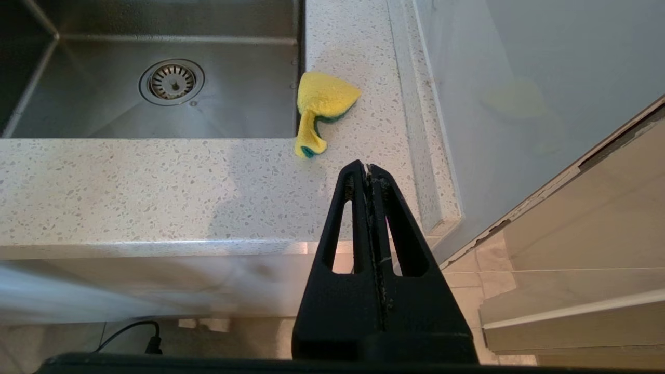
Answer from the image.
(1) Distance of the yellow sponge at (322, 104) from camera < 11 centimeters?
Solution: No
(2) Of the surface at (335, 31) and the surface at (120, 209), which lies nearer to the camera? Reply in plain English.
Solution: It's the surface at (120, 209).
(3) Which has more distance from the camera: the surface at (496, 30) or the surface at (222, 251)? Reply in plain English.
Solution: My answer is the surface at (222, 251).
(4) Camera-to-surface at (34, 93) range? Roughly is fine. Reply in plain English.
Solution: 56 centimeters or so.
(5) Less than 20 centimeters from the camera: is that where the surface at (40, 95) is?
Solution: No
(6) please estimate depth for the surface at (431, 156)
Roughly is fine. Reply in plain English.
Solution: Approximately 23 centimeters.
